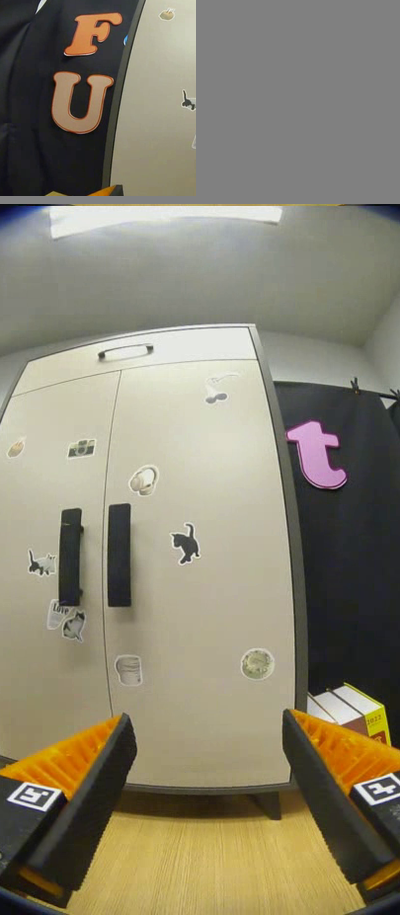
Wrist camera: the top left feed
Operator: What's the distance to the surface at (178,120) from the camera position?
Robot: about 337mm
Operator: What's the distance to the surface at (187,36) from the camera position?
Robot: about 361mm
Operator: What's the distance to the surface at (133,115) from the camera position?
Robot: about 375mm
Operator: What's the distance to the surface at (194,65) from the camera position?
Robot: about 342mm
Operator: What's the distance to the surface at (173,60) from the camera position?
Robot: about 362mm
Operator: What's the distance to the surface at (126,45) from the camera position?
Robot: about 414mm
